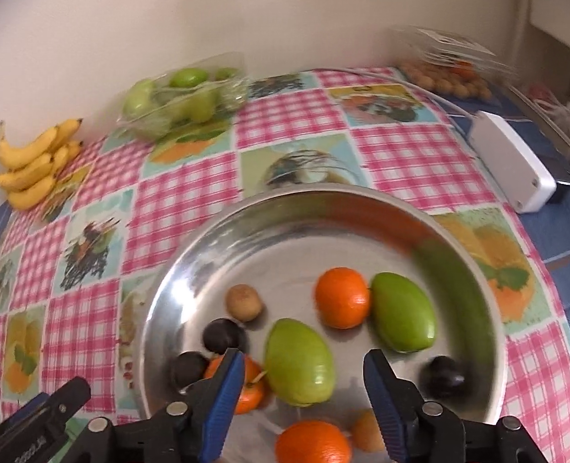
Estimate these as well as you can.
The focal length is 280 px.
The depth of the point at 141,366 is 15 cm.
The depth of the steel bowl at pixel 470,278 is 15 cm.
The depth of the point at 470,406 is 11 cm.
